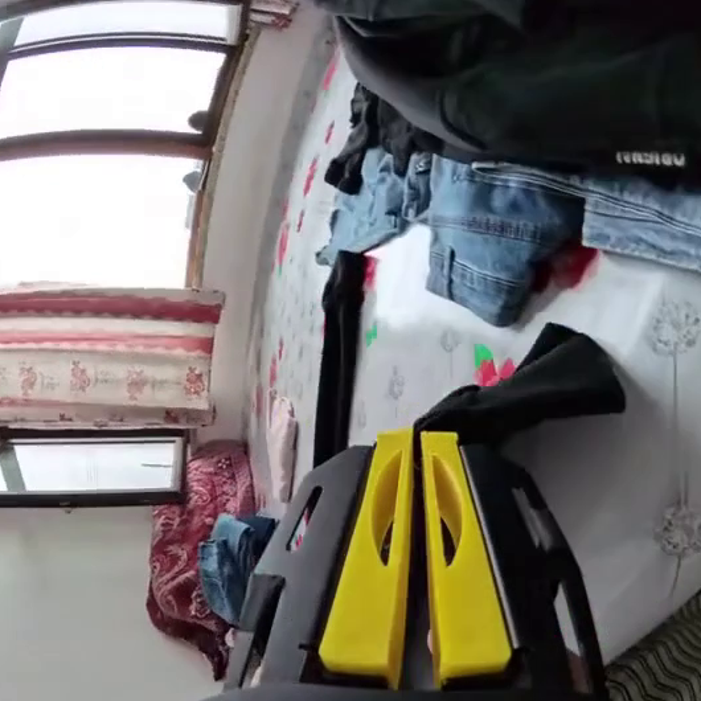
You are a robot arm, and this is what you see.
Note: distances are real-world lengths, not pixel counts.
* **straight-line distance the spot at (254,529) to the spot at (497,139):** 46 in
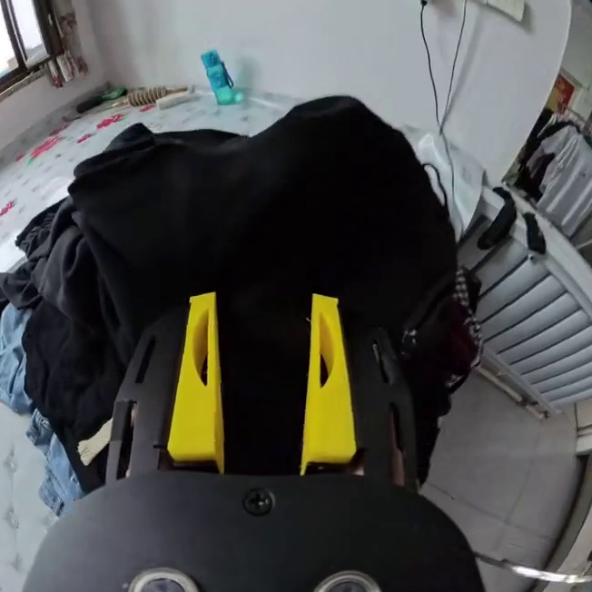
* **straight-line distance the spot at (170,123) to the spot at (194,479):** 45 in
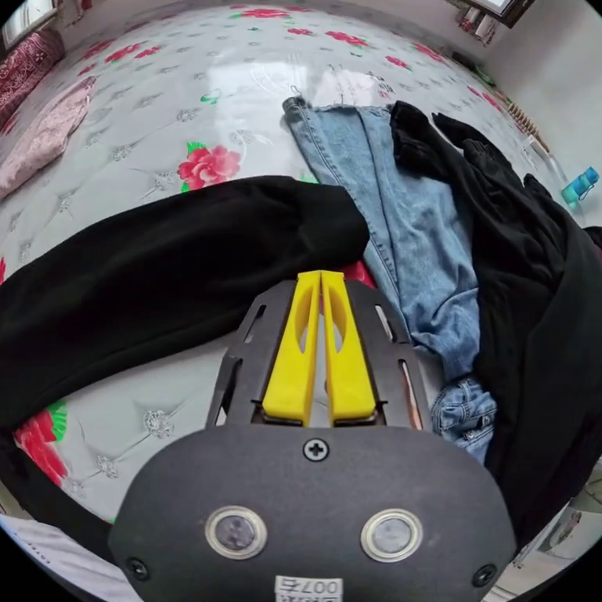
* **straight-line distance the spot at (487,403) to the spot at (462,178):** 12 in
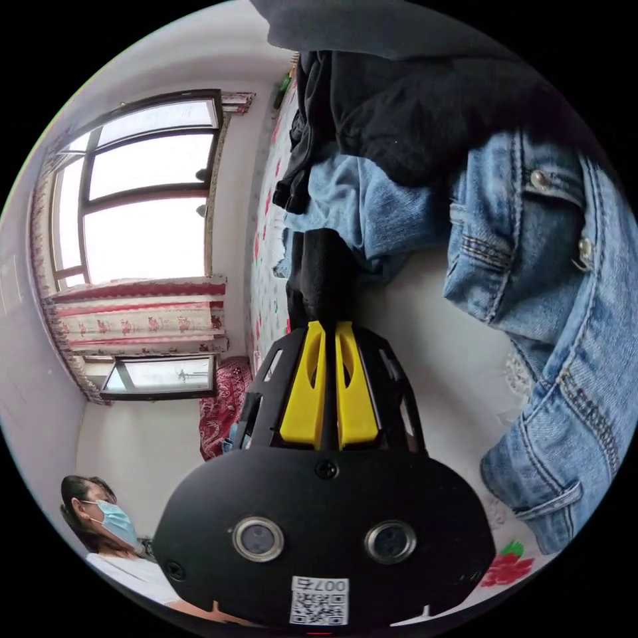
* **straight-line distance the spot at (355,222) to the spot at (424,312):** 4 in
